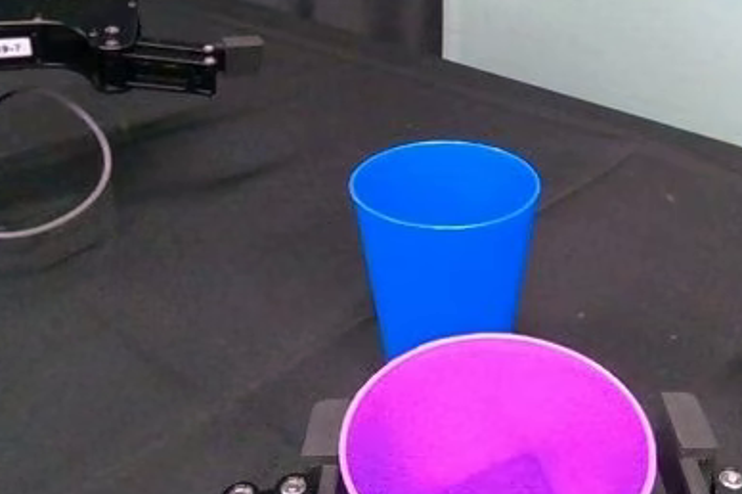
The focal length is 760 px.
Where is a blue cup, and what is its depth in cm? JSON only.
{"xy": [442, 205], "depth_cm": 28.8}
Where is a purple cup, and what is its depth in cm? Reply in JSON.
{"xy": [498, 454], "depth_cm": 18.9}
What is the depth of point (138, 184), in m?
0.426
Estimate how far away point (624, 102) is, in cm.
85.8
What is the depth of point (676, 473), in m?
0.160
